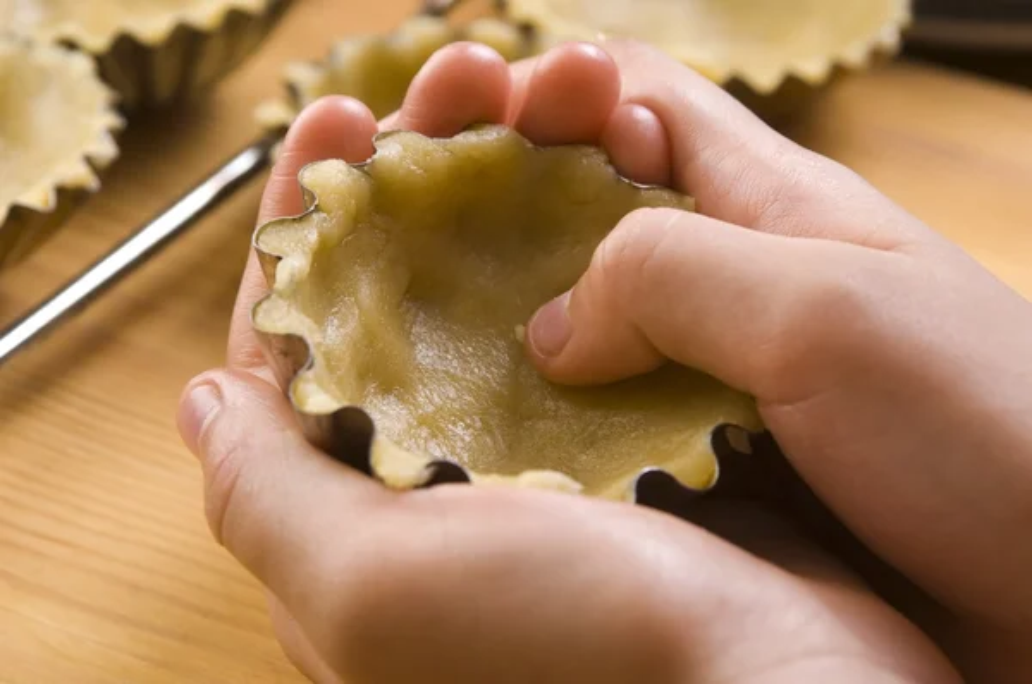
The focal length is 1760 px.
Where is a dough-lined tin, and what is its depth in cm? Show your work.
Location: (456, 315)
Edge pixels: (281, 219), (714, 466)
Size in the image = √((714 − 281)² + (466 − 219)²) = 498 px
Real size ≈ 8.2 cm
Depth = focal length × real size ÷ size in the image = 1760 × 8.2 ÷ 498 = 29.0 cm
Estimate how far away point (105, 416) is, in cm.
34.4
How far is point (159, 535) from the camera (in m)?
0.322
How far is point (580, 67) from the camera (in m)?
0.301
